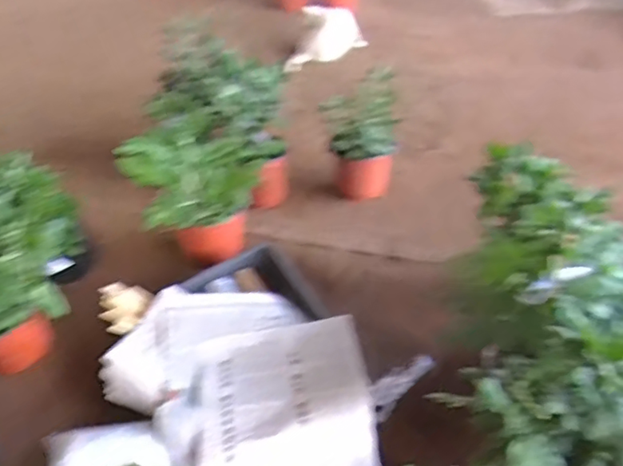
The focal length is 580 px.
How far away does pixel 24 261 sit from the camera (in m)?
0.986

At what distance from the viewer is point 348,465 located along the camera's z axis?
35.06 inches

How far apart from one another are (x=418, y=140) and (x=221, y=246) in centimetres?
75.3

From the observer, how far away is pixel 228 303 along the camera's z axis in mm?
1081

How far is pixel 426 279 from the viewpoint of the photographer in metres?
1.149

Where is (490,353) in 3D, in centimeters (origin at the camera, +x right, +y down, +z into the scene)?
(29.3, 19.8, 94.8)

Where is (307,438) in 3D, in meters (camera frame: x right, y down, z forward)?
(-0.006, 0.316, 0.891)

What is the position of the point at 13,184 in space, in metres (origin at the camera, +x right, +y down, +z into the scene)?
(-0.507, -0.082, 0.990)

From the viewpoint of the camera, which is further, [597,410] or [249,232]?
[249,232]

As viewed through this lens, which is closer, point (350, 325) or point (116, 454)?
point (116, 454)

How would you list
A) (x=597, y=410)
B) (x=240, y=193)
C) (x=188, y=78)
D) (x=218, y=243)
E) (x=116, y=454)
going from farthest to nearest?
(x=188, y=78)
(x=218, y=243)
(x=240, y=193)
(x=116, y=454)
(x=597, y=410)

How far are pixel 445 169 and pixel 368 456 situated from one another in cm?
94.6

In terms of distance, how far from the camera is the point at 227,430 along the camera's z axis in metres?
0.897

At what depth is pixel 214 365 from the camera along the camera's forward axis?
1.001m

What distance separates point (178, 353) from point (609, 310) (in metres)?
0.682

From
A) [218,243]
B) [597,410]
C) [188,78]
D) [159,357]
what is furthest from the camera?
[188,78]

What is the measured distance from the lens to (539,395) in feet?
2.147

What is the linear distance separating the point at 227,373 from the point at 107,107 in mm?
1481

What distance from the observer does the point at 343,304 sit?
3.894 feet

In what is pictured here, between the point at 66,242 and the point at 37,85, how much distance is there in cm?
154.4

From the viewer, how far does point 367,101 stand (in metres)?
1.377

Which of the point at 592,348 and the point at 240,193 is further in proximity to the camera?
the point at 240,193

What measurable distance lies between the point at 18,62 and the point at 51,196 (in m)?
1.668
